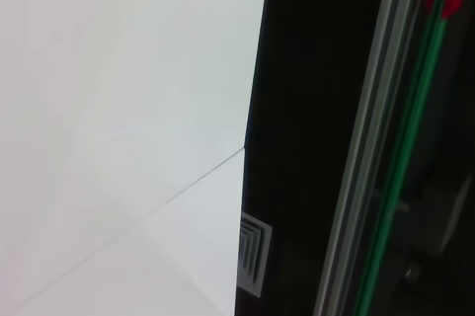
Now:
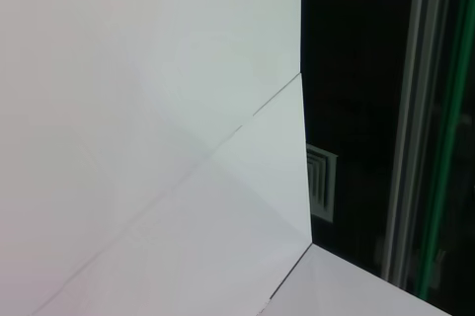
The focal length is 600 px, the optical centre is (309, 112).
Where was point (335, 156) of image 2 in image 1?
[271, 228]
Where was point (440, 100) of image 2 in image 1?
[381, 185]
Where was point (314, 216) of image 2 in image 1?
[241, 290]
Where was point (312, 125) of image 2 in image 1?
[251, 195]
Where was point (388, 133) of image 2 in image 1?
[326, 212]
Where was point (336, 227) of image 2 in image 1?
[263, 304]
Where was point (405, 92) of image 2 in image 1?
[347, 173]
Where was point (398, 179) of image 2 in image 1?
[331, 260]
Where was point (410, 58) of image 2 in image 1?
[355, 140]
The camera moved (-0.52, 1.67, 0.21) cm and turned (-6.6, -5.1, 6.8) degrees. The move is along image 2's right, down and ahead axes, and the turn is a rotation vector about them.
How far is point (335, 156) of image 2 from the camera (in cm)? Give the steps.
Same point in image 1: (271, 228)
Lens distortion: small
With the camera's turn undone = (271, 228) rotated by (6.6, 5.1, -6.8) degrees = (334, 158)
Disparity in y = 158 - 156 = 2 px, too small to triangulate
Depth by eye ~ 317.4 cm
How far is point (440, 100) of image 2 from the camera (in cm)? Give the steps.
Same point in image 1: (381, 185)
Lens distortion: small
With the camera's turn undone = (381, 185) rotated by (6.6, 5.1, -6.8) degrees = (439, 104)
Disparity in y = 104 - 100 = 4 px, too small to triangulate
Depth by eye ~ 271.3 cm
